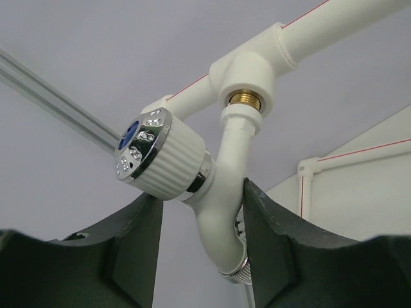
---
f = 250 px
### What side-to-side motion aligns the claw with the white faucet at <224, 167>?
1.1 centimetres to the right

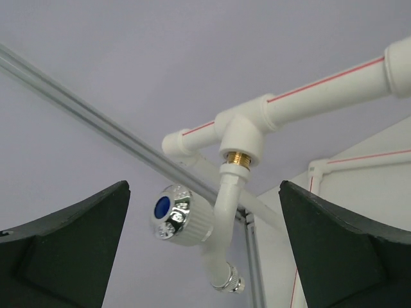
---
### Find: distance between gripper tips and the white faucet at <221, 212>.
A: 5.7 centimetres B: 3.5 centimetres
A

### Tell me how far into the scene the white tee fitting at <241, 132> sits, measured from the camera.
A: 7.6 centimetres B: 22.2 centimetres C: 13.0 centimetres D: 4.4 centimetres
B

